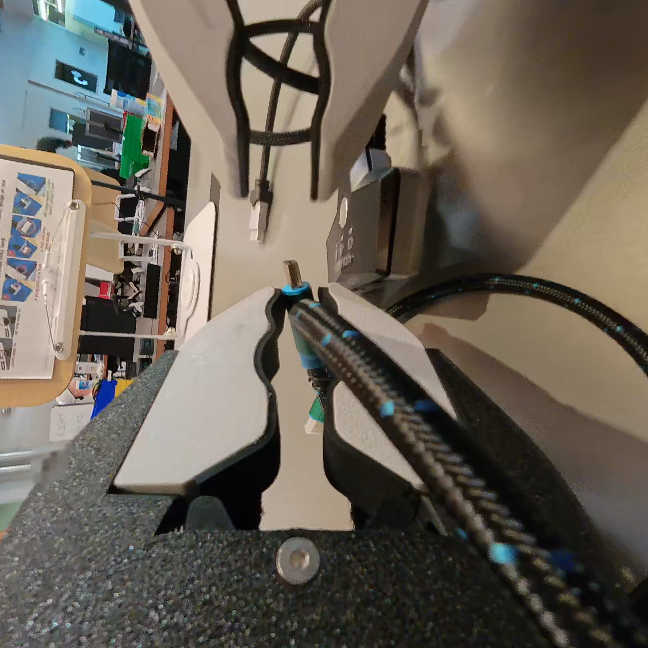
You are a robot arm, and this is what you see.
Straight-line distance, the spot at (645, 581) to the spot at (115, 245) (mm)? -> 2009
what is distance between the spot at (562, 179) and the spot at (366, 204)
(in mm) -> 69
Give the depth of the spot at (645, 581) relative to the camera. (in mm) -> 100
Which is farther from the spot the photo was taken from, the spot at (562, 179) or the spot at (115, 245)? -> spot at (115, 245)
